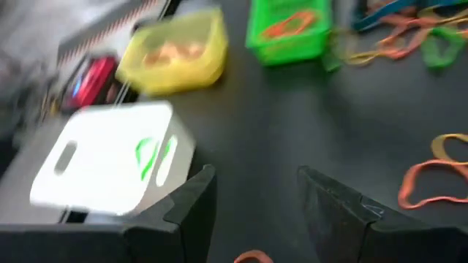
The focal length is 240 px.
**Which way should the end effector shift to line up with the yellow basket seen at column 180, row 75, left or right?**
Left, judging by the image.

**distance from fingertips to the green basket seen at column 301, row 47?**
Distance is 29.3 centimeters.

**Check the wrist cam and decide if the hand goes up or down to aim at the yellow basket seen at column 180, row 75.**
Up in the wrist-cam view.

